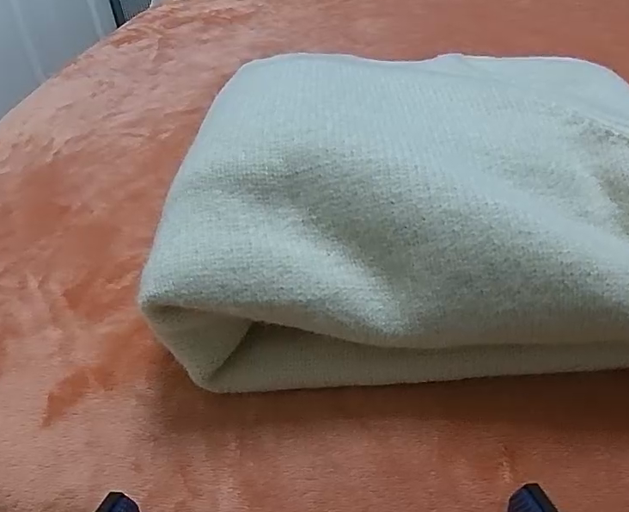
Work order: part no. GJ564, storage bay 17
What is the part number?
GJ564
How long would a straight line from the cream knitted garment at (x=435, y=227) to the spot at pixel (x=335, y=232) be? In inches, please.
1.4
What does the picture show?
A folded cream knitted item lies on a fuzzy orange surface, with two dark gripper tips at the bottom edge.
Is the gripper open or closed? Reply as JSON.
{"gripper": "open"}
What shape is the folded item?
It is roughly rectangular with rounded edges.
